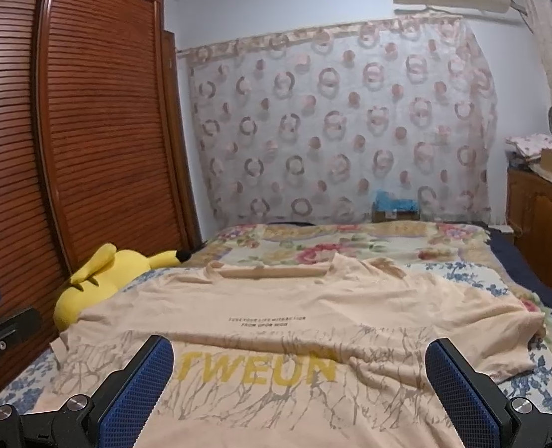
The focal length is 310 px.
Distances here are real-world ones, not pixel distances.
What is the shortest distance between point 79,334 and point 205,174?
7.092 ft

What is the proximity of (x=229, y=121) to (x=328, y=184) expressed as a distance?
0.904m

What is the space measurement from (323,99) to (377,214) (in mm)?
907

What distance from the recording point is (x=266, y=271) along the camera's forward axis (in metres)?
0.514

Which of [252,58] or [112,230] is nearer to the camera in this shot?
[112,230]

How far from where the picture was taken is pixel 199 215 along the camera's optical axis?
256.8cm

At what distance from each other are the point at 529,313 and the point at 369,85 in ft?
6.694

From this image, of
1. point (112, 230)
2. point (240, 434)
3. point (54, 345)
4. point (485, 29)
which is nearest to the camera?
point (240, 434)

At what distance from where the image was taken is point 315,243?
1.408m

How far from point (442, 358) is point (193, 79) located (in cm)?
260.3

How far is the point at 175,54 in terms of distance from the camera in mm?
2227

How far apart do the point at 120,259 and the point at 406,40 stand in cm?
216.4

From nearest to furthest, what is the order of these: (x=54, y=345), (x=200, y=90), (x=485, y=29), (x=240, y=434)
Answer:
(x=240, y=434)
(x=54, y=345)
(x=485, y=29)
(x=200, y=90)

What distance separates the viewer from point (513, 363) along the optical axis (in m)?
0.211

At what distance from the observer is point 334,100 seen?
203.4cm

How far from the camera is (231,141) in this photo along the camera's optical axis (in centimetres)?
232.0

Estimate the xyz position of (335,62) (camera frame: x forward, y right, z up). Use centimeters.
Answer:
(195.0, 40.2, 116.2)

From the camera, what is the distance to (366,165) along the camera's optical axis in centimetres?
210.0

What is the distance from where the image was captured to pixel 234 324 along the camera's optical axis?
0.393 meters

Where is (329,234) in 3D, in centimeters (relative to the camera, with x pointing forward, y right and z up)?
(150.0, 26.2, -5.0)

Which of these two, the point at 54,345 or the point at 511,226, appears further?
the point at 511,226

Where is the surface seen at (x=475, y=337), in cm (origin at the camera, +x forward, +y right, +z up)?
(26.3, 21.4, -11.9)

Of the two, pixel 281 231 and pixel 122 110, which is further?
pixel 281 231
